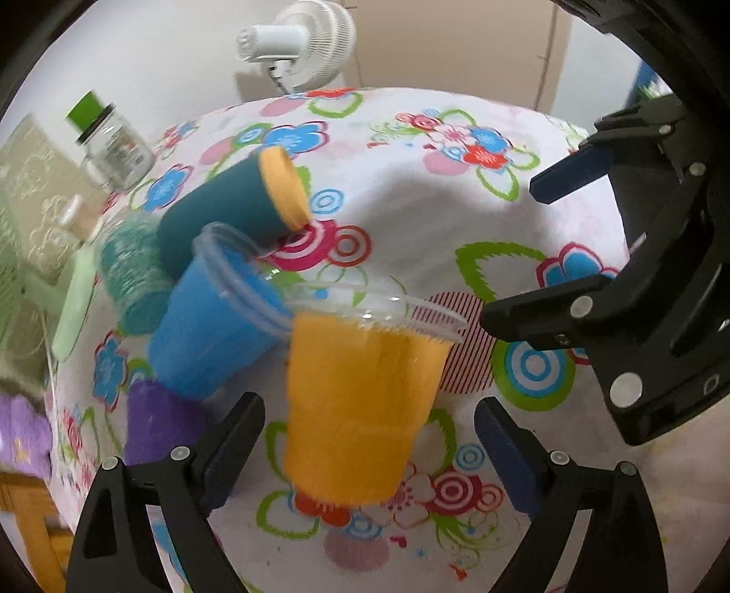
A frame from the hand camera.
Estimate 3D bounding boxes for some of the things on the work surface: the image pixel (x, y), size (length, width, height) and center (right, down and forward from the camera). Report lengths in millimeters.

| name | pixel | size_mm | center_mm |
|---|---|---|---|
| blue plastic cup | [225, 311] | [90, 79, 72] | [-86, 8, 139] |

